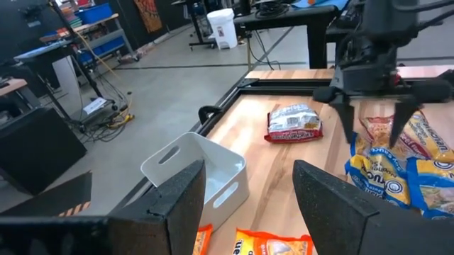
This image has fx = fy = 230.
Tell me how far the end effector's fingertips are from the orange Maruchan packet at pixel <254, 243>. (Unit: cm)
26.5
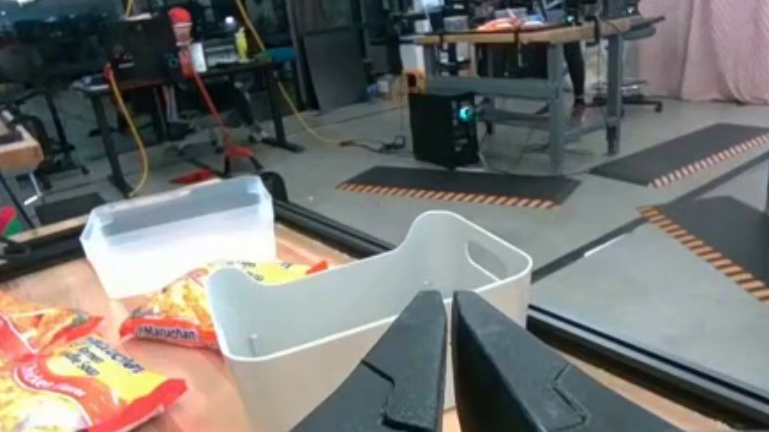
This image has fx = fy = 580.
Tell me how far the end effector's fingertips are from the orange Maruchan packet at pixel <78, 392>. (Unit: cm)
32.9
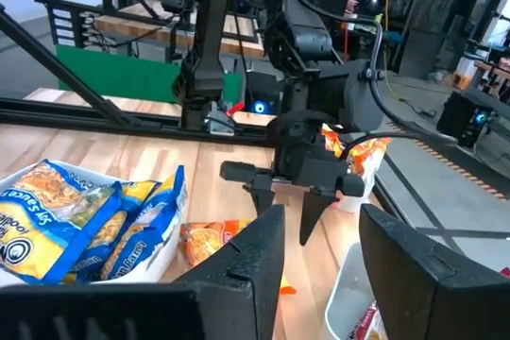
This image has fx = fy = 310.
Tell me how far the end effector's fingertips are from the packet at pixel <147, 231>. (Unit: cm)
22.3
